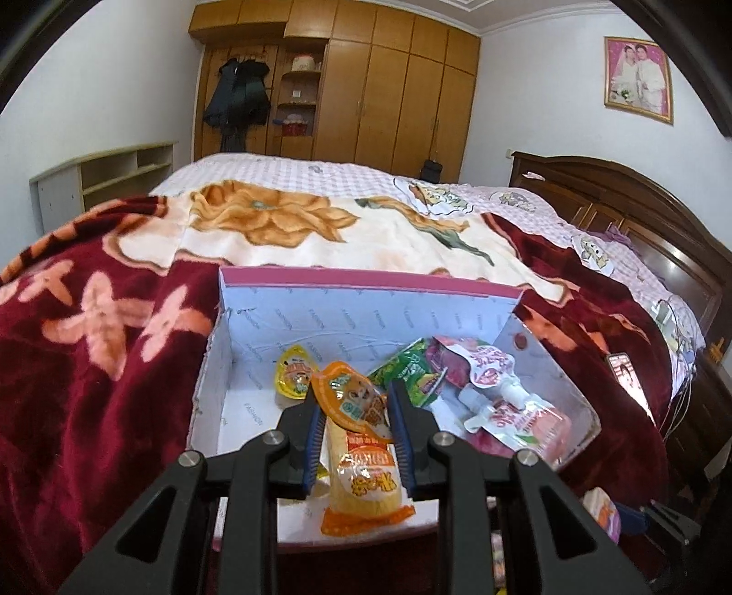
> depth of the pink box @ (x=366, y=279)
[centimeters] Round it. Digits only.
21
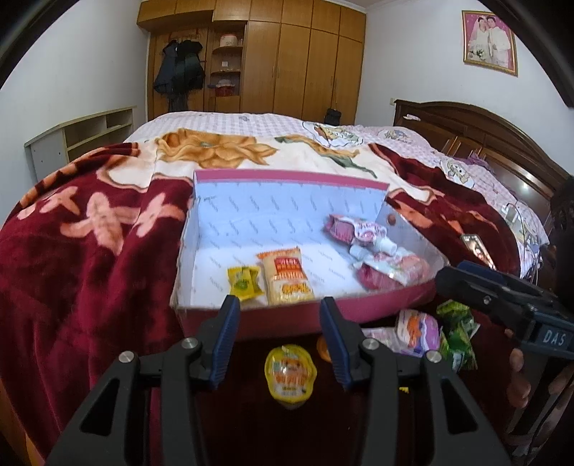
> depth of the pink-rimmed box @ (x=373, y=310)
[centimeters] Round it. Digits only.
18
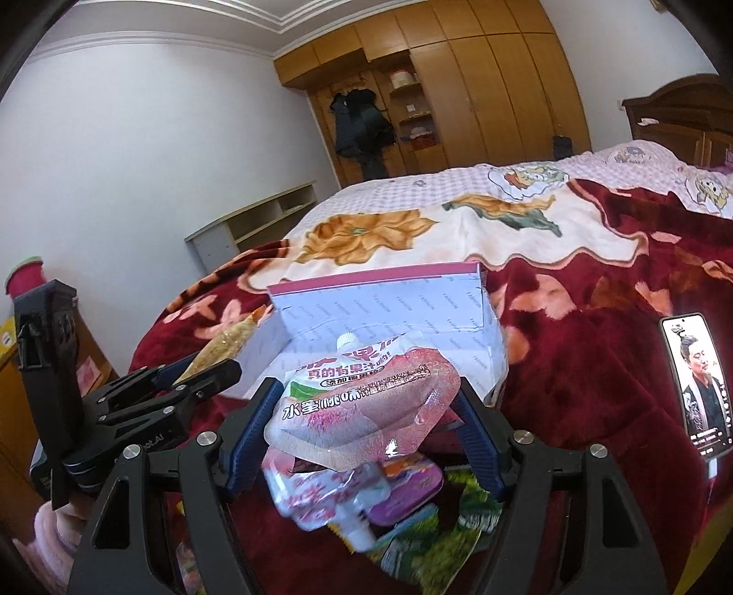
> depth of the green packet @ (x=435, y=545)
[centimeters] Round it. Digits only.
11
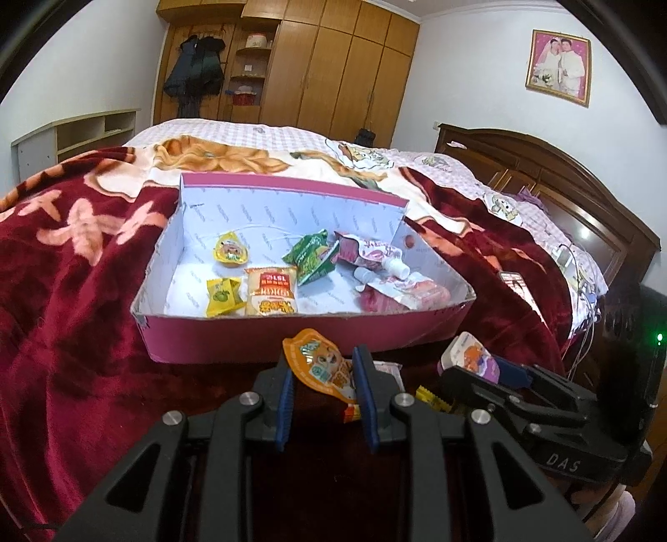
> depth of the box @ (x=239, y=339)
[centimeters] Round it. Digits only.
15
